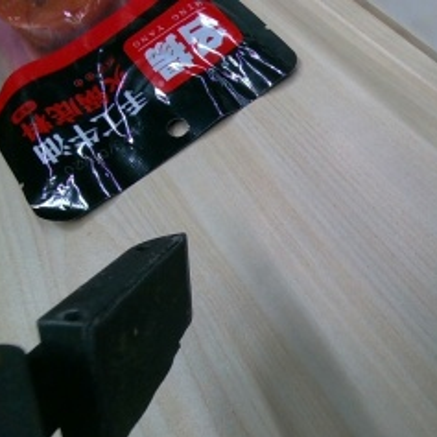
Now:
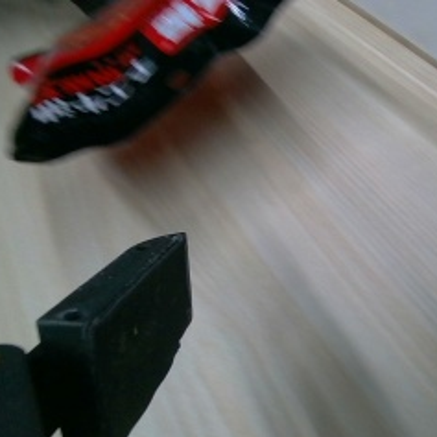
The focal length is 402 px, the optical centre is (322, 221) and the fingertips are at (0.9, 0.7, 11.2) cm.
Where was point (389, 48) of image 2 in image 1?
[347, 9]
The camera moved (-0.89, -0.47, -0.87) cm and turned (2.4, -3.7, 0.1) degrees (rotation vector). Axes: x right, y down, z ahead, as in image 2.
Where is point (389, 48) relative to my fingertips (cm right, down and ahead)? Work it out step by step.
Match in image 1: (347, 9)
Lens distortion: small
Without the rotation = (347, 9) rotated by (-2.4, 3.7, -0.1) degrees = (372, 29)
Parallax in y = 29 - 48 = -19 px
Pixels from centre = 29 - 221 = -192 px
Depth = (focal length * move down - pixels from centre * move ahead) / parallax = (402 * (-0.47) - (-192) * (-0.87)) / (-19) = (-188.94 - 167.04) / (-19) = -355.98 / (-19) = 18.7 cm
Right of the camera = (x - centre x) * depth / focal length = (389 - 322) * 18.7 / 402 = 3.1 cm
Down from the camera = (y - centre y) * depth / focal length = (48 - 221) * 18.7 / 402 = -8.0 cm
Offset = (right, down, depth) - fingertips = (3.1, -8.0, 18.7) - (0.9, 0.7, 11.2) = (2.2, -8.7, 7.5) cm
If I closed now, would that point be between the fingertips? no
